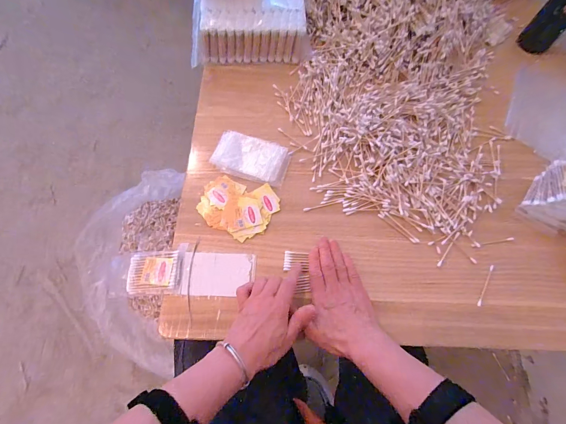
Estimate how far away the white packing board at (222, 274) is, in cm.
44.4
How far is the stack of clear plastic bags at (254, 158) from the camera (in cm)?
50.7
